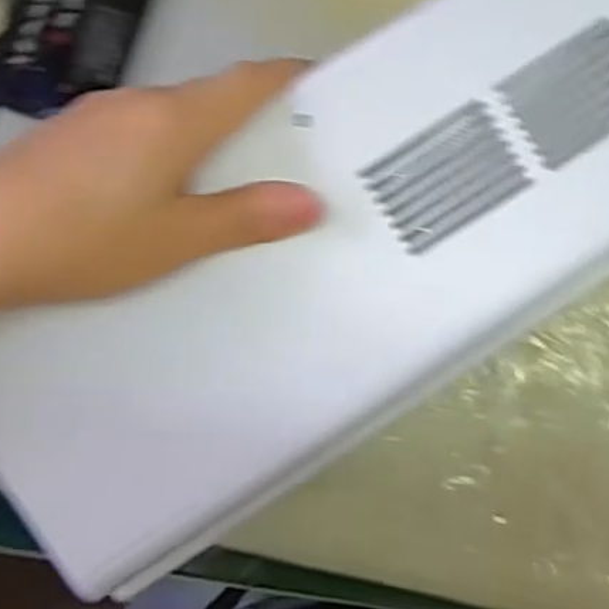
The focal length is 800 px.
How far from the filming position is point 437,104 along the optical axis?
32.3cm

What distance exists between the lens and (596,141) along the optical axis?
320 mm

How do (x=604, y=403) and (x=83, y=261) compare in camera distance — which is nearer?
(x=83, y=261)

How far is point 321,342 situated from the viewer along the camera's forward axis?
1.069ft

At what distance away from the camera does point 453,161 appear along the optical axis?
1.060ft

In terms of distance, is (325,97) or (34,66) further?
(34,66)

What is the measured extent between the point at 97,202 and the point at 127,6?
0.282 meters

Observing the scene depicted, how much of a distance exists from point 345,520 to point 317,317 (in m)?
0.219

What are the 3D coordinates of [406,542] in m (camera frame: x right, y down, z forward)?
(0.064, 0.150, 0.499)

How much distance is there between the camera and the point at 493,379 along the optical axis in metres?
0.510

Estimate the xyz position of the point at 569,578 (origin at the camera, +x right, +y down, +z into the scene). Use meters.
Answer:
(0.171, 0.177, 0.501)

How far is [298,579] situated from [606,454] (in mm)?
215

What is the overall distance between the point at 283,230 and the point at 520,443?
0.271 meters

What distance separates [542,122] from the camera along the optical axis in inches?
12.63

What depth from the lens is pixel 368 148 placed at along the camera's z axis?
32.2cm

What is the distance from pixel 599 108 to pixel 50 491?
0.869 feet

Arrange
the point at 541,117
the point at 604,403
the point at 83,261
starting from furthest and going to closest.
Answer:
1. the point at 604,403
2. the point at 541,117
3. the point at 83,261

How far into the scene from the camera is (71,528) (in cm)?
31.7

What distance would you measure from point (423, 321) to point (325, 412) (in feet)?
0.178

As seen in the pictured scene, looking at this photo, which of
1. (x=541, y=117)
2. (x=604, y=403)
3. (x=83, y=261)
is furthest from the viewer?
(x=604, y=403)

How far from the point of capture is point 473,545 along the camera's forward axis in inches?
19.86

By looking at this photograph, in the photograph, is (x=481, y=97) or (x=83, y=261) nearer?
(x=83, y=261)

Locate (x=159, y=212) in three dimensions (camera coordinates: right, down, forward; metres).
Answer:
(-0.052, -0.033, 0.300)
